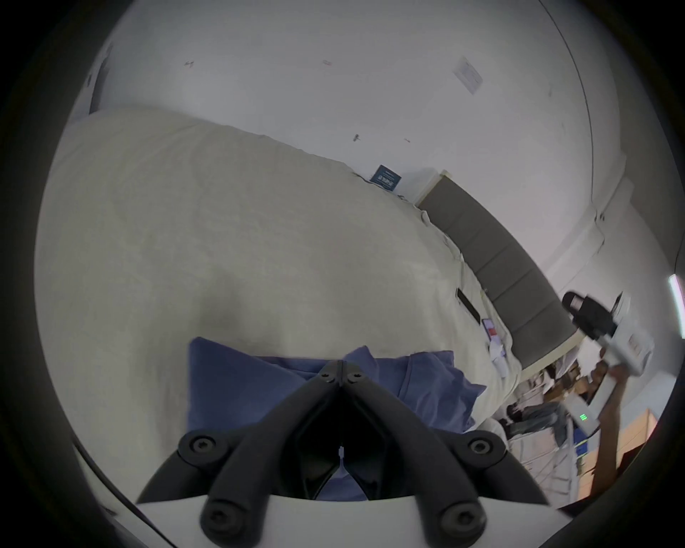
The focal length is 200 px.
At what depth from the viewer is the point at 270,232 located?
337 millimetres

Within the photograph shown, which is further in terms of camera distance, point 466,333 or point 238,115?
point 238,115

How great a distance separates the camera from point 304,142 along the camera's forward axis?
888 mm

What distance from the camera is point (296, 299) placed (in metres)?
0.283

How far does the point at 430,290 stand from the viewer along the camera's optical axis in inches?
20.83

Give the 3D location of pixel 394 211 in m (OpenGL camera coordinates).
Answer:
(0.222, 0.275, -0.834)

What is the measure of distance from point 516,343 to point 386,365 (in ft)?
2.310

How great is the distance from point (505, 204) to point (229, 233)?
7.188 ft

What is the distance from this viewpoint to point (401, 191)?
1242mm

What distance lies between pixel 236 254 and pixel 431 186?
1.285 metres

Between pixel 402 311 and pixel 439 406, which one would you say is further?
pixel 402 311

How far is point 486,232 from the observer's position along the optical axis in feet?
2.651

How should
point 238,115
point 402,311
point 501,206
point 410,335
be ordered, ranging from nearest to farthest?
point 410,335 < point 402,311 < point 238,115 < point 501,206

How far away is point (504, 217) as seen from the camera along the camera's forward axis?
1.599 m

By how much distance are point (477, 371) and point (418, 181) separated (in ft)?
3.910

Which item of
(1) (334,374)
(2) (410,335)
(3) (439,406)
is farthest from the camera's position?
(2) (410,335)

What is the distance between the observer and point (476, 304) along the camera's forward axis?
2.240 feet

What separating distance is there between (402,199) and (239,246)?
108.9cm

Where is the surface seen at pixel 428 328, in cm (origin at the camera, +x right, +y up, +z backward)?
(19.3, -12.1, -42.1)

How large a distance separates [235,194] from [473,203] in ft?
3.554

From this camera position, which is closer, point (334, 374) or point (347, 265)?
point (334, 374)

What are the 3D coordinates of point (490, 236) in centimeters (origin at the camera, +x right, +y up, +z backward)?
(70.1, 18.4, -78.8)

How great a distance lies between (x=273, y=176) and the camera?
0.483 metres
